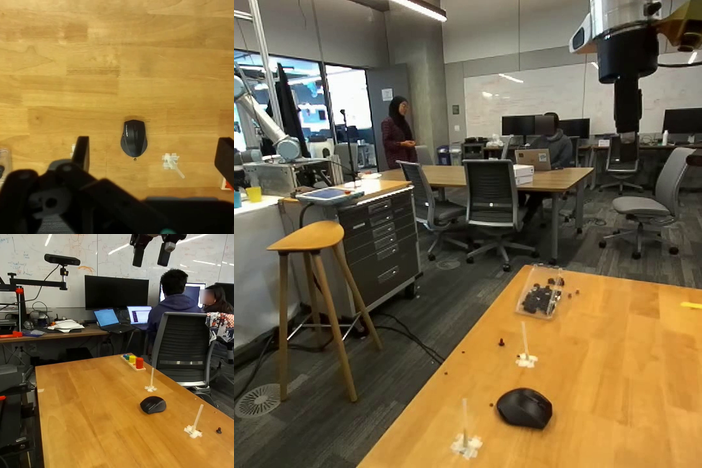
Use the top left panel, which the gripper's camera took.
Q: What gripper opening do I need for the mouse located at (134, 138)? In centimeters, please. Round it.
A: 7 centimeters
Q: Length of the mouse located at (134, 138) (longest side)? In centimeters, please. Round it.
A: 10 centimeters
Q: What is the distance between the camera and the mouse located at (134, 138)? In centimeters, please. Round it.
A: 61 centimeters
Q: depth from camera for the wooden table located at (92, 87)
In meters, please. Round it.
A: 0.61 meters
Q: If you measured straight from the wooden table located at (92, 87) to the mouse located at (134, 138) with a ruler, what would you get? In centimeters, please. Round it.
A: 17 centimeters
